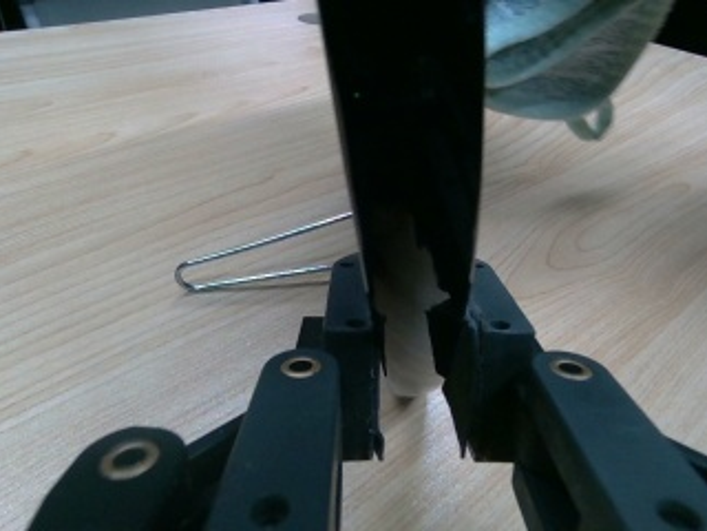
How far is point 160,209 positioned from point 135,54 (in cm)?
22.7

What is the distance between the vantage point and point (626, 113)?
13.20 inches

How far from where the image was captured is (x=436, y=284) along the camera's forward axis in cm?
6.7

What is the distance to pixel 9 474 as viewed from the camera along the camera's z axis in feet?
0.413

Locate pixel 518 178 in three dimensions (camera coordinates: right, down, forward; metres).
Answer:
(0.089, -0.047, 0.257)

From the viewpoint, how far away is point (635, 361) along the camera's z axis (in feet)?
0.538

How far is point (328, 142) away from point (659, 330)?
190 mm

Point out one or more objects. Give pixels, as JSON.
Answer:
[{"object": "thin wire clip", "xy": [252, 244]}]

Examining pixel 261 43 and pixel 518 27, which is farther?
pixel 261 43

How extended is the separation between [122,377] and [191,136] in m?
0.168

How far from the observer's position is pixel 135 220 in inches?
8.37

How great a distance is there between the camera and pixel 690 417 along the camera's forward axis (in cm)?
14.8

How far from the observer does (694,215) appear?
0.237 metres

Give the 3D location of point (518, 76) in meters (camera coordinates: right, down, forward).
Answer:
(0.060, -0.068, 0.172)

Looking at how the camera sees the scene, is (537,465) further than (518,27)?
No

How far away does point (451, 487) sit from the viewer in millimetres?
128

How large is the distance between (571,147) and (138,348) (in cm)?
26.2

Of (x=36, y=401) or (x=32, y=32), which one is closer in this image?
(x=36, y=401)
